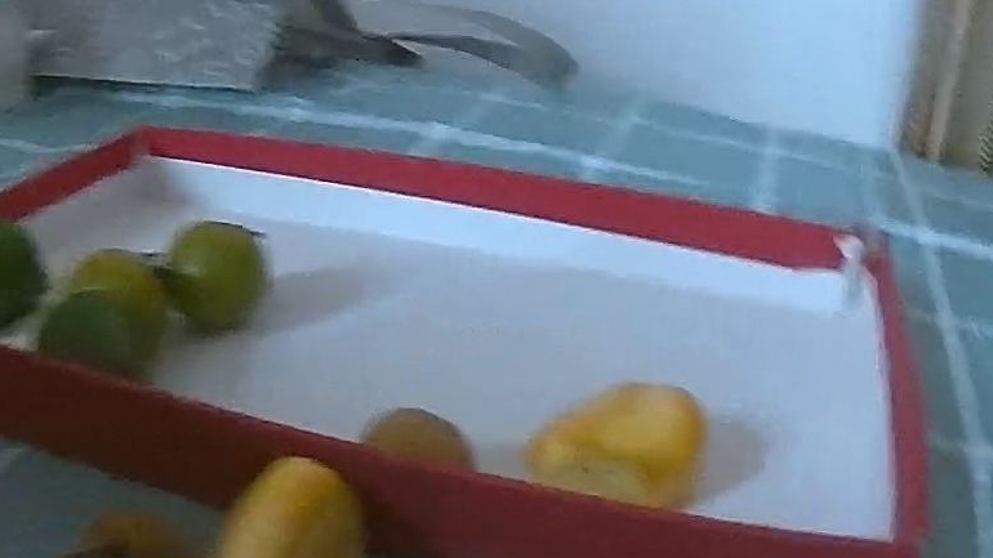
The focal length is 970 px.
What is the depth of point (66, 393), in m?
0.24
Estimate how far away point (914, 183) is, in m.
0.56
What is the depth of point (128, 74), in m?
0.59
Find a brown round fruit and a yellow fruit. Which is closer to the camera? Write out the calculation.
Brown round fruit: at (406, 423), depth ≈ 23.7 cm
Yellow fruit: at (292, 545), depth ≈ 19.8 cm
Compare the depths: 19.8 < 23.7
Answer: yellow fruit
